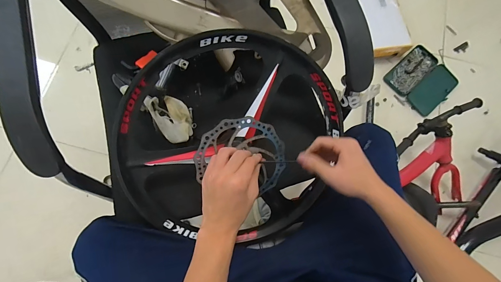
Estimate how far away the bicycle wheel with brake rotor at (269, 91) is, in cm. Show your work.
Endpoints: (110, 134), (342, 132)
Actual span ≈ 41.3 cm
Span in pixels = √((342 - 110)² + (134 - 132)²) = 232 px
Focal length ≈ 260 px
Depth = focal length × actual span / span in pixels = 260 × 41.3 / 232 = 46.3 cm
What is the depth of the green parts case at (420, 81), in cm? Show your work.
Endpoints: (400, 60), (443, 100)
Actual span ≈ 25.4 cm
Span in pixels = √((443 - 400)² + (100 - 60)²) = 59 px
Depth = focal length × actual span / span in pixels = 260 × 25.4 / 59 = 111.9 cm
